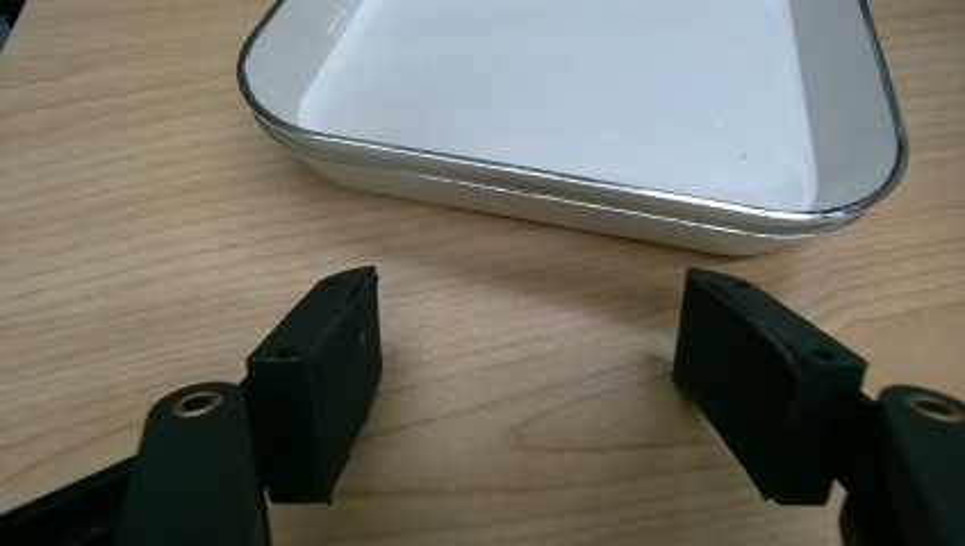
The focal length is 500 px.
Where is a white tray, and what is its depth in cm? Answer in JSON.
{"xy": [592, 103], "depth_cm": 14.8}
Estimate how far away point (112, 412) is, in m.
0.107
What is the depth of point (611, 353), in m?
0.116
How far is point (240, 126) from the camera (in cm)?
14.9
